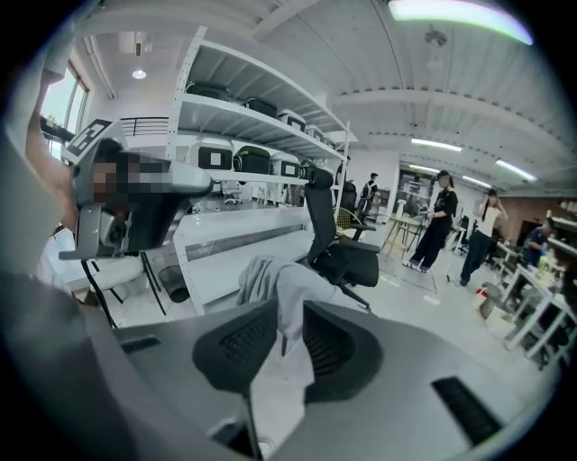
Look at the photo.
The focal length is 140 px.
Prompt: How much distance separates the camera from the clothing at <279, 289>? No need to be exact. Spell it out.
Response: twenty-four centimetres

Prompt: Work out how far the spot at pixel <285, 263> is from the camera's viewpoint. No need to be exact. Spell it out.
Response: twenty-five centimetres

Prompt: Of the spot at pixel <200, 256> and the spot at pixel <251, 190>, which has the smaller depth?
Response: the spot at pixel <200, 256>

Prompt: How far is the spot at pixel <207, 239> away from the clothing at <279, 289>? No need to be exact. Spell it out.
Response: seventy-three centimetres

Prompt: Out of the spot at pixel <207, 239> and the spot at pixel <231, 196>, which is closer in?
Response: the spot at pixel <207, 239>

Prompt: Say the depth of the spot at pixel <239, 200>. No need to be exact. Spell it out.
Response: four hundred twenty-eight centimetres

Prompt: Where along the depth axis is the spot at pixel <350, 130>, counting from the camera? No need to be exact. Spell it out.
Response: three hundred twenty-seven centimetres

